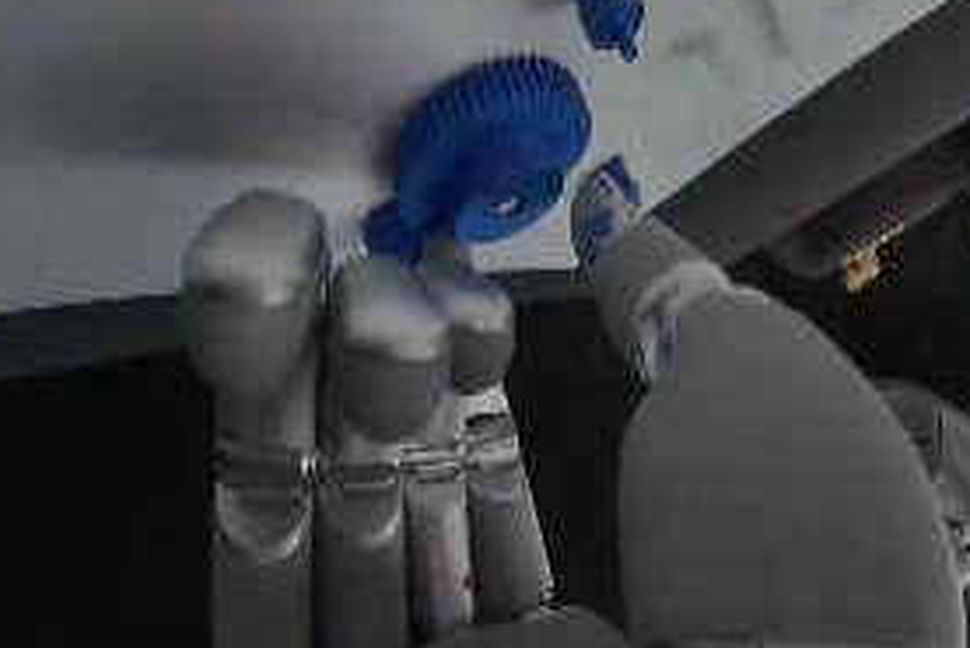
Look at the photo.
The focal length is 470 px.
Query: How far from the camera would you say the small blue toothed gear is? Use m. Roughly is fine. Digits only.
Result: 0.12
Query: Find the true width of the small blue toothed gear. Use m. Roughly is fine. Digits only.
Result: 0.06
